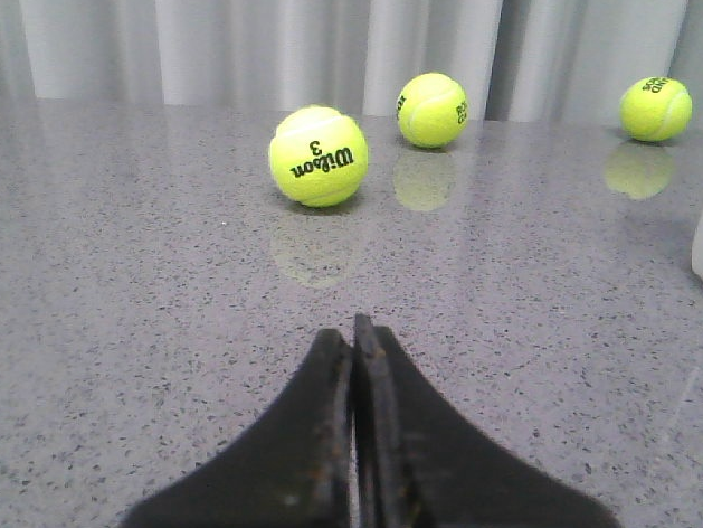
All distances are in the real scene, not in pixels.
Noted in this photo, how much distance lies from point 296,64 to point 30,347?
1.499ft

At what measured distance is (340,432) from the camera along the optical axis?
0.082 m

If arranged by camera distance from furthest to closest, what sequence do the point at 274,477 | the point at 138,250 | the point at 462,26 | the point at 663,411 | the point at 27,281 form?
the point at 462,26 → the point at 138,250 → the point at 27,281 → the point at 663,411 → the point at 274,477

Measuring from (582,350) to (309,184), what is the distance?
0.640 feet

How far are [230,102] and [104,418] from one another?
0.522 metres

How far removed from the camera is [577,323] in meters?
0.276

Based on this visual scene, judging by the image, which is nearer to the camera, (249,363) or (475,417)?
(475,417)

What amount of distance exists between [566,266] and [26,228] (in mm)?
333

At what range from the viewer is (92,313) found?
26.7cm

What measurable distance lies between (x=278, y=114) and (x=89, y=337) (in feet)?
1.422

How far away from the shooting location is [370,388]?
0.311 ft

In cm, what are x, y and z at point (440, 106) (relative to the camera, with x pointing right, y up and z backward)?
(8.1, 14.2, -49.2)

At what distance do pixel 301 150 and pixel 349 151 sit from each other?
0.105 feet

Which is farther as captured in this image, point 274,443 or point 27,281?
point 27,281

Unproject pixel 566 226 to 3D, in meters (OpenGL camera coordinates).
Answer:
(0.149, 0.026, -0.381)

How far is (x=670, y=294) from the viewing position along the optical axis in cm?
30.5

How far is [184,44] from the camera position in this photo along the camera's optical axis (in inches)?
24.14

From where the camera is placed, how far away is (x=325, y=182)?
363mm

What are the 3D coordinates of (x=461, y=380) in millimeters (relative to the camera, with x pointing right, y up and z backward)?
(46, -49, -234)

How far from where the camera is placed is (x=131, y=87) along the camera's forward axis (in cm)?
65.8

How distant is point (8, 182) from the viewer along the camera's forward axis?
0.410 metres

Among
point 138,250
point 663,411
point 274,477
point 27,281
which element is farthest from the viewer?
point 138,250
